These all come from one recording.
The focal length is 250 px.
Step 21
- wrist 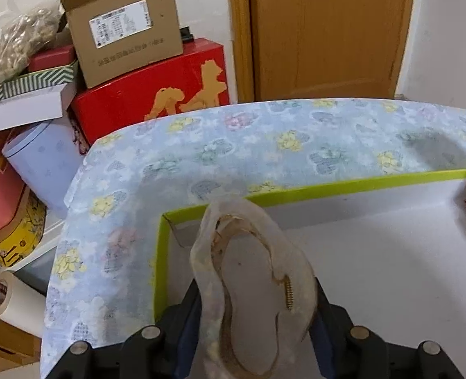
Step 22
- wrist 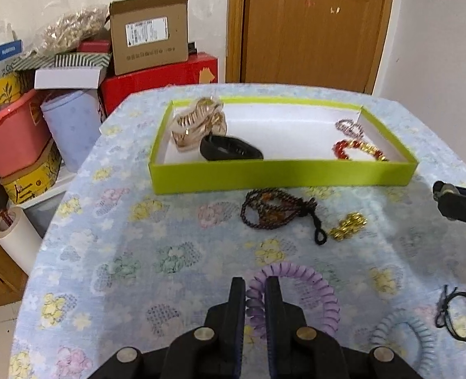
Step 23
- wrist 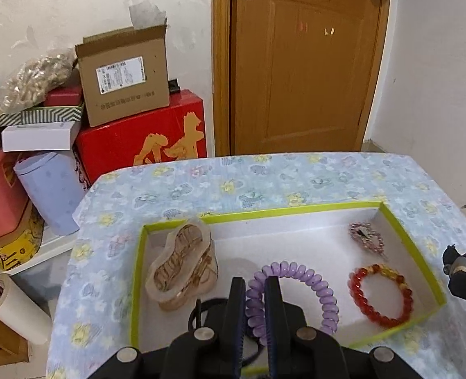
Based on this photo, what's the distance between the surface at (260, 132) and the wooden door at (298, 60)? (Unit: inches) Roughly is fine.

14 inches

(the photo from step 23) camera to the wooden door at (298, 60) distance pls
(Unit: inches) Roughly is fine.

36 inches

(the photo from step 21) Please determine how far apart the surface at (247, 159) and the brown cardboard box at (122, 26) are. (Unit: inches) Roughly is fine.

19 inches

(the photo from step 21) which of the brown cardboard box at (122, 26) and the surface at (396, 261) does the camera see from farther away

the brown cardboard box at (122, 26)

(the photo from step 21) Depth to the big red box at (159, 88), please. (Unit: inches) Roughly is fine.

22 inches

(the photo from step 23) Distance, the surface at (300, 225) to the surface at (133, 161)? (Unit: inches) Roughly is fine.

24 inches

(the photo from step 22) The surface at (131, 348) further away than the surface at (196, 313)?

no

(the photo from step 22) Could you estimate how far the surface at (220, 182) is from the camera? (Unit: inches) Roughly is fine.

9 inches

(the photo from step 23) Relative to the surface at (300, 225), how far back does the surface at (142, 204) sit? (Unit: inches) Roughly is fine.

2 inches

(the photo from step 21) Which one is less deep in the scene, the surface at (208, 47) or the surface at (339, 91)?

the surface at (208, 47)

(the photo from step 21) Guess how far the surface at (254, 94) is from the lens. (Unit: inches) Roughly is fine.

34 inches

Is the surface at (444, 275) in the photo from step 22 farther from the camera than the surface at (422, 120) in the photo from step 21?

no

